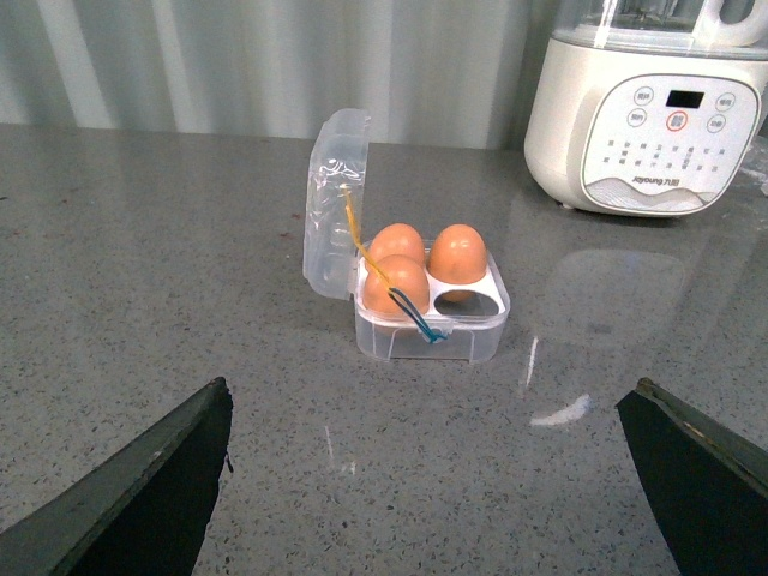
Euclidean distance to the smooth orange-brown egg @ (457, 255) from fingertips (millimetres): 229
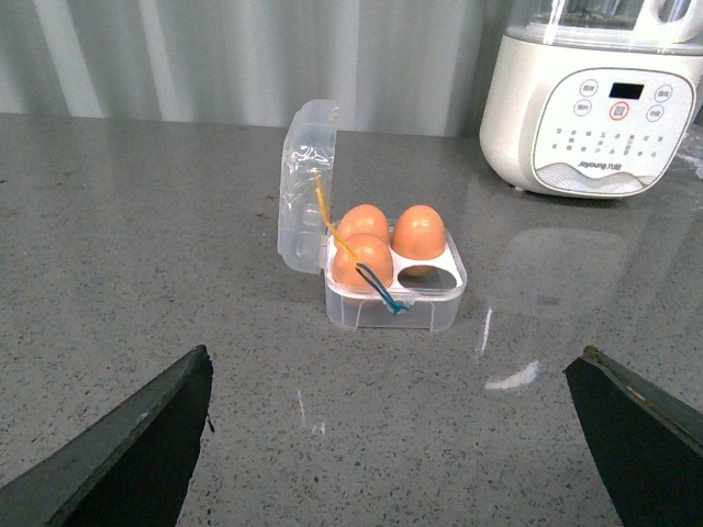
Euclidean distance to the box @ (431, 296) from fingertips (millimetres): 193
